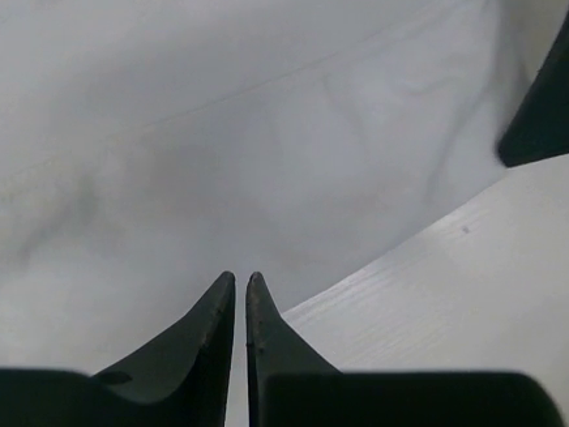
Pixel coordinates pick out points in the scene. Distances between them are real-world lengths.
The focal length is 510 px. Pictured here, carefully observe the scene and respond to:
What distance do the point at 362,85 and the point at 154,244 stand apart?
0.409 feet

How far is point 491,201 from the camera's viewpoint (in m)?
0.29

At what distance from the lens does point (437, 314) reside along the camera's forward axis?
286mm

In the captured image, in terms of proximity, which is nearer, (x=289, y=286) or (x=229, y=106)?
(x=229, y=106)

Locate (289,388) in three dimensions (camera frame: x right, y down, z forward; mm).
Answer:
(0, 11, 33)

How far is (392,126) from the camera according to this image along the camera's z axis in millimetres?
260

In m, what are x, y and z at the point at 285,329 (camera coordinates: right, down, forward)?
(0.000, 0.023, 0.100)

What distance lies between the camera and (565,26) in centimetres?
22.4

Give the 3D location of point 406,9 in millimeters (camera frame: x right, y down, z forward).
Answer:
(61, -101, 257)

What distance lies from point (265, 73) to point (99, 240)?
10.3 cm

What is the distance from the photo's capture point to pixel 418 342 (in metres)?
0.28

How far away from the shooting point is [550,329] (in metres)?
0.33

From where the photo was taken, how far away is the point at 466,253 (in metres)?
0.29

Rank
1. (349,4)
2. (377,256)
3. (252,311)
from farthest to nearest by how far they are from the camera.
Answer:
(377,256), (349,4), (252,311)

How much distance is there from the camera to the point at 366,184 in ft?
0.84

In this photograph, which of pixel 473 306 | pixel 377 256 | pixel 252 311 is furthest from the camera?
pixel 473 306

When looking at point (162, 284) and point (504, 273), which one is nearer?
point (162, 284)

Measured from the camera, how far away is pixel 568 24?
22.1 centimetres

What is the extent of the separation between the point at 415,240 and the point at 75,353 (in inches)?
6.95

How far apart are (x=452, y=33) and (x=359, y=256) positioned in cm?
12.6

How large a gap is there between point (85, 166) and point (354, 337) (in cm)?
15.6

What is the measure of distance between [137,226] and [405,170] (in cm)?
13.8
